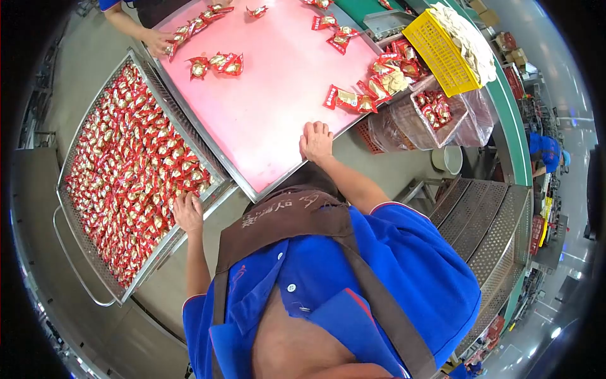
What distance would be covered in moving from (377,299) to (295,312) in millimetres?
75

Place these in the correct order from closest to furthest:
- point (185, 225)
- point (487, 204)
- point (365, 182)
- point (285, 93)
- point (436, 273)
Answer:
point (436, 273), point (365, 182), point (185, 225), point (285, 93), point (487, 204)

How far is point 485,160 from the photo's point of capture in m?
1.75

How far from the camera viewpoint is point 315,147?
0.60m

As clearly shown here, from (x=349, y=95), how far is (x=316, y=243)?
0.61 metres

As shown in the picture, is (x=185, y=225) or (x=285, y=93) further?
(x=285, y=93)

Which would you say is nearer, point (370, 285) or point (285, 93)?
point (370, 285)

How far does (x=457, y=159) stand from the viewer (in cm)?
156.0

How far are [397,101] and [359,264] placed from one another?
950 millimetres

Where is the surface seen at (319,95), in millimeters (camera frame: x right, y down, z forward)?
(44, -362, 652)

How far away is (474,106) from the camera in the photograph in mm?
925

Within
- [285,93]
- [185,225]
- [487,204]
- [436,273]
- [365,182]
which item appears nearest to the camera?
[436,273]

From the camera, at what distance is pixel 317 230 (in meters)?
0.24

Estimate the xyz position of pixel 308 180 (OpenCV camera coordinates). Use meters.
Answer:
(0.004, -0.044, 0.661)

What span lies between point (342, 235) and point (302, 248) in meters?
0.05

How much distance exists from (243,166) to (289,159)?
163 millimetres

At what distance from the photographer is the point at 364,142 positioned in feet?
4.80

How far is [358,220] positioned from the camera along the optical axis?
243 mm

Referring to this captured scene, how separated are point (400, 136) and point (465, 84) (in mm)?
521

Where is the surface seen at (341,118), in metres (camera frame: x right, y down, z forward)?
(0.124, -0.276, 0.676)

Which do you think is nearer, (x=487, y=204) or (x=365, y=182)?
(x=365, y=182)

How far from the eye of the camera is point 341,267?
0.610 ft

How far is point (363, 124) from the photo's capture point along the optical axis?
1315 mm
